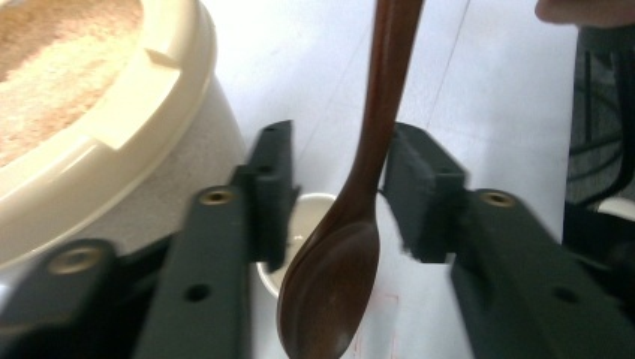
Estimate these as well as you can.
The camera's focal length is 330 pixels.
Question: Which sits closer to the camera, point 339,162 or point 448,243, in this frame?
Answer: Point 448,243, by the look of it.

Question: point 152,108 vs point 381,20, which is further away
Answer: The more distant is point 152,108.

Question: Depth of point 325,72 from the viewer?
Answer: 328 mm.

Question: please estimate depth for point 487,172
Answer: It's roughly 253 mm from the lens.

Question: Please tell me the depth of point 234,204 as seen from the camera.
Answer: Depth: 79 mm.

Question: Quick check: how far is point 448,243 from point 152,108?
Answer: ~114 mm

